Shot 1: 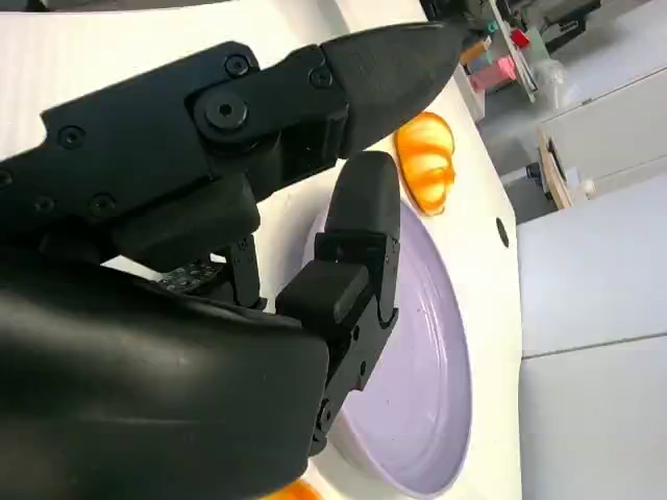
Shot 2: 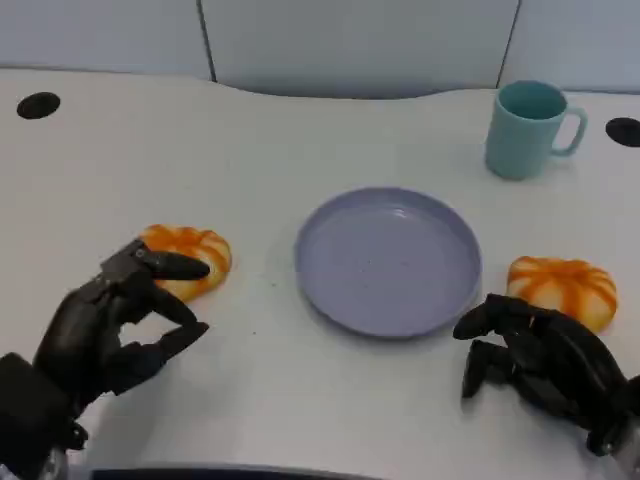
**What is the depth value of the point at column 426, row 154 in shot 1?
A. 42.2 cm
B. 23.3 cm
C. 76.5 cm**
A.

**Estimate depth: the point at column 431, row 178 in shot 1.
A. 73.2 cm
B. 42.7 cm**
B.

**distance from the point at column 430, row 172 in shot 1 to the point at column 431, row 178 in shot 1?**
0.7 cm

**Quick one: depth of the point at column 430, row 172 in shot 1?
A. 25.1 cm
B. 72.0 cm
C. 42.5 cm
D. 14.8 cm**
C.

